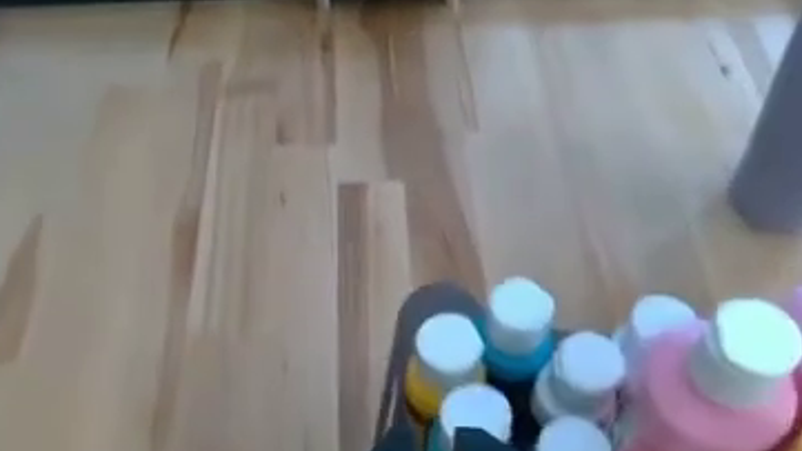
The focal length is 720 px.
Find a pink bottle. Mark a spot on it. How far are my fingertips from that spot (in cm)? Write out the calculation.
Where the fingertips would meet: pixel (446, 450), depth ≈ 10.9 cm
Pink bottle: pixel (709, 416), depth ≈ 22.7 cm
Ahead = object depth − fingertip depth = 22.7 − 10.9 = 11.8 cm
Right of the fingertips ≈ 9.5 cm
Down from the fingertips ≈ 1.0 cm
Straight-line distance = √(ahead² + right² + down²) = √(11.8² + 9.5² + 1.0²) = 15.2 cm
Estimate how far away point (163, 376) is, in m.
0.397
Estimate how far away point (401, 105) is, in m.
0.521
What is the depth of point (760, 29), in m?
0.565
